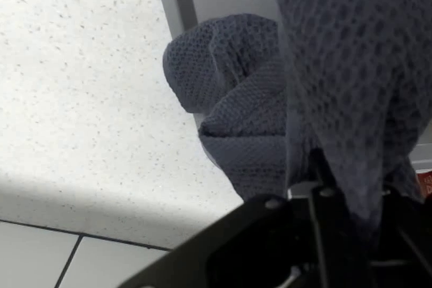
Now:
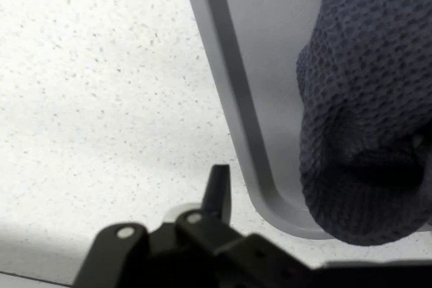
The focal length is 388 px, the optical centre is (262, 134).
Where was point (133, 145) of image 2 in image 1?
[95, 96]
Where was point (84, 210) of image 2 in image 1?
[45, 155]
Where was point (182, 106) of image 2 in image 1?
[142, 62]
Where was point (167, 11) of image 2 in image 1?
out of view
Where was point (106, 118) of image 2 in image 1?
[69, 70]
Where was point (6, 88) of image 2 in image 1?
out of view
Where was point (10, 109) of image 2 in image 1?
out of view
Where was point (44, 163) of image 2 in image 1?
[6, 110]
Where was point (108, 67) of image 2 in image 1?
[72, 23]
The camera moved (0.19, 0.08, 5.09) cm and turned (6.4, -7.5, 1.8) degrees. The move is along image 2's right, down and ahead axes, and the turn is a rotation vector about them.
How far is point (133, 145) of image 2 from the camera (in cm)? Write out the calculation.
In image 1: (95, 96)
Lens distortion: small
With the camera's turn undone = (95, 96) rotated by (-6.4, 7.5, -1.8) degrees = (152, 144)
Disparity in x = 152 − 133 = 19 px
Pixels from centre = 152 − 262 = -110 px
Depth = (focal length × move right − pixels from centre × move ahead) / disparity = (388 × 0.19 − (-110) × 5.09) / 19 = (73.72 − (-559.9)) / 19 = 633.62 / 19 = 33.3 cm
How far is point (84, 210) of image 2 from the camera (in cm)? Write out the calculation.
In image 1: (45, 155)
Lens distortion: small
With the camera's turn undone = (45, 155) rotated by (-6.4, 7.5, -1.8) degrees = (107, 202)
Disparity in x = 107 − 84 = 23 px
Pixels from centre = 107 − 262 = -155 px
Depth = (focal length × move right − pixels from centre × move ahead) / disparity = (388 × 0.19 − (-155) × 5.09) / 23 = (73.72 − (-788.95)) / 23 = 862.67 / 23 = 37.5 cm
